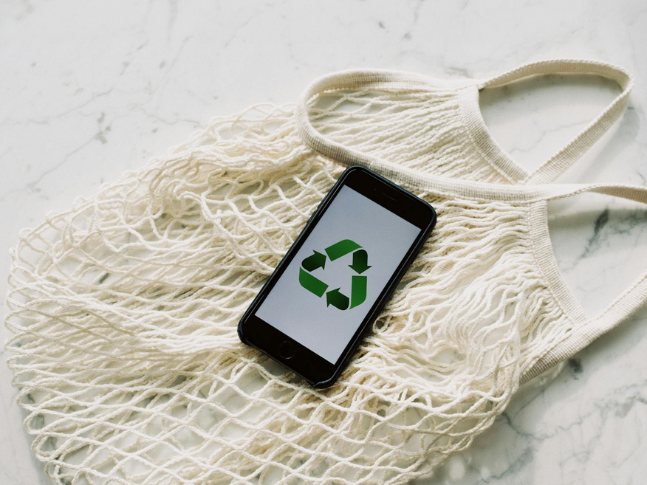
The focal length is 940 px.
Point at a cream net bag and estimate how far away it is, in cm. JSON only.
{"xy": [211, 254], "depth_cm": 61.1}
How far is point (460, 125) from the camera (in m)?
0.62
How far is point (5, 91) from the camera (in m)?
0.65
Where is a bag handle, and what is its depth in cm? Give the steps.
Location: (450, 182)
Edge pixels: (298, 132), (617, 119)
Span in the image = √((617 - 298)² + (132 - 119)²) = 319 px
Real span ≈ 21.2 cm
Distance = focal length × real span / span in the image = 940 × 21.2 / 319 = 62.5 cm
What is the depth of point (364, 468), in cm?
57.9
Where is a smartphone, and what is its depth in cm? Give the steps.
Location: (337, 275)
Edge pixels: (278, 361), (399, 187)
Span in the image = √((399 - 278)² + (361 - 187)²) = 212 px
Real span ≈ 13.5 cm
Distance = focal length × real span / span in the image = 940 × 13.5 / 212 = 59.9 cm
